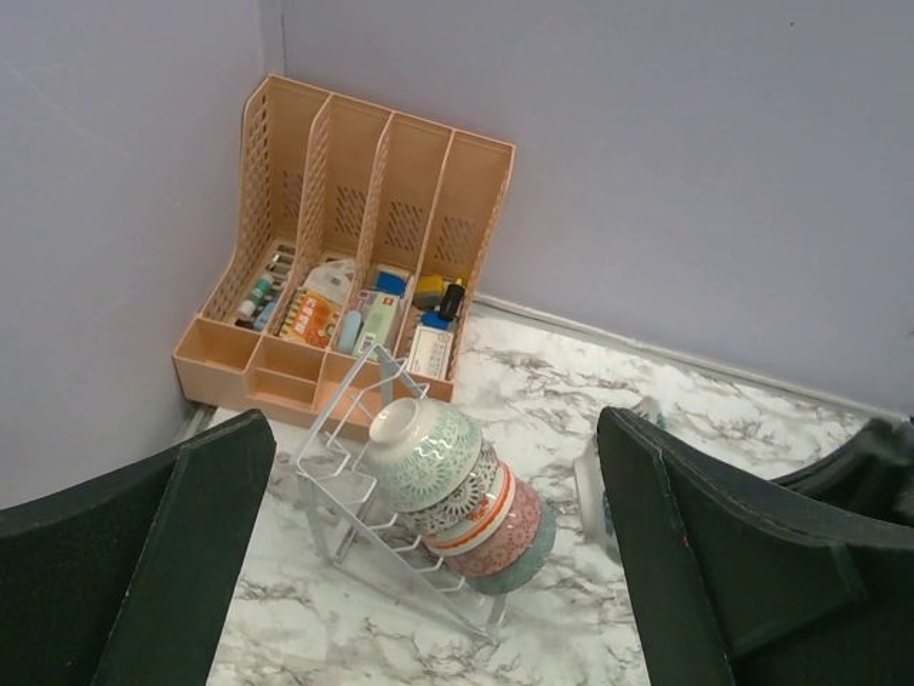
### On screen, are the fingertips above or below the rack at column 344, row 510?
above

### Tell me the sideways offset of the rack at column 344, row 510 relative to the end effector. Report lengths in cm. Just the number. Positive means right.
-9.6

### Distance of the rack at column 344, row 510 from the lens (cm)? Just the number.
49.7

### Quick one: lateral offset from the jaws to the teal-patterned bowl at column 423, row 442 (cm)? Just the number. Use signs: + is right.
-2.4

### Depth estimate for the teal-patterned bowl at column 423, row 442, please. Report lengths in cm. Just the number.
47.8

